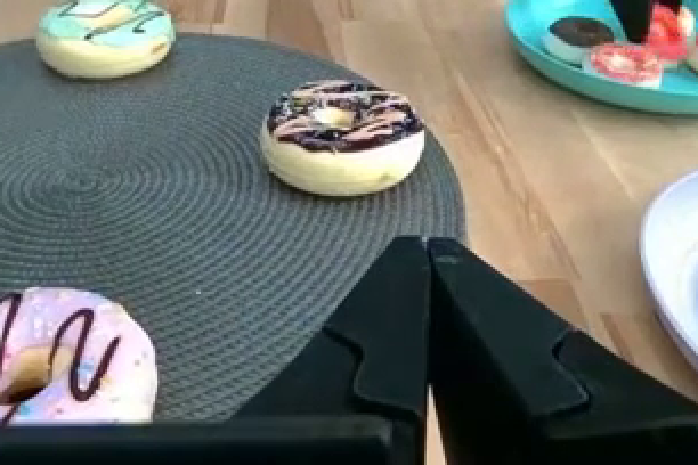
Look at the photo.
- Report the point-to-point distance between the teal plate near (692, 94) and the donut near (341, 140). (Unit: centimetres)
- They're about 22.6 cm apart.
- How wide is the donut near (341, 140) where the fingers would close on it, in centimetres?
- Somewhere near 8.2 cm.
- Depth estimate for the teal plate, please. (Unit: centimetres)
- About 44.4 cm.
